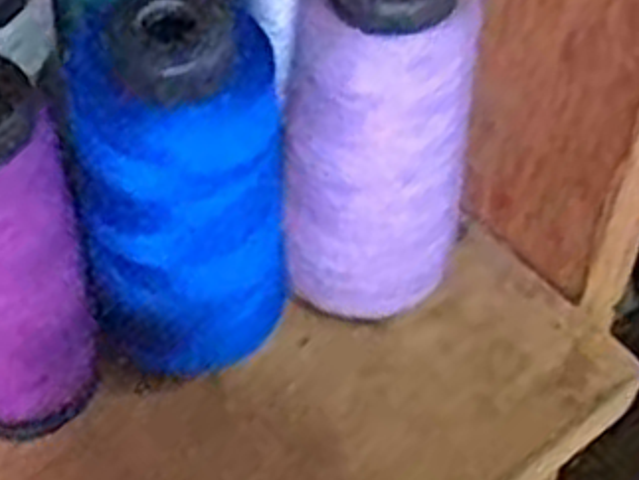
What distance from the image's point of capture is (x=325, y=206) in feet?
1.222

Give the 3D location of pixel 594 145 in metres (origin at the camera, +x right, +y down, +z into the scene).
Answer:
(0.072, -0.025, 0.373)

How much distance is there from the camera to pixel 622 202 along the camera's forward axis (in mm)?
381

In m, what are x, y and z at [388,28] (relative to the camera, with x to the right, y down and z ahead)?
(0.016, -0.049, 0.325)

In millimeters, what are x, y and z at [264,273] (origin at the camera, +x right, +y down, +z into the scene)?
(-15, 9, 377)

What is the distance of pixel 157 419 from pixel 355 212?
80 mm

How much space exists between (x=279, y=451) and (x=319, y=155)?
8.4cm

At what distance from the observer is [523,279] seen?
0.420 meters

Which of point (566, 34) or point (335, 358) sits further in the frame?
point (335, 358)

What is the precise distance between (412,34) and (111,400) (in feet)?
0.442

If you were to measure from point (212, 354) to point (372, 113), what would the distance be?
0.280 feet

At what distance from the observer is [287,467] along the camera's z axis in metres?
0.379

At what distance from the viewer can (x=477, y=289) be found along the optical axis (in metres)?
0.419

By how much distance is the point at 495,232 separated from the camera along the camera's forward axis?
428mm

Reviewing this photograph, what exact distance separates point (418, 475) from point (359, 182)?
0.084 meters

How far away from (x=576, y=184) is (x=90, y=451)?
15.3 cm

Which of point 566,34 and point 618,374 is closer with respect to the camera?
point 566,34

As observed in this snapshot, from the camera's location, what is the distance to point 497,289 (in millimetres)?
419

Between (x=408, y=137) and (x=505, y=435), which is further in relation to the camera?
(x=505, y=435)

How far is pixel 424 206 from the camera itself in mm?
371

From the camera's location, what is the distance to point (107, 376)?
15.04 inches
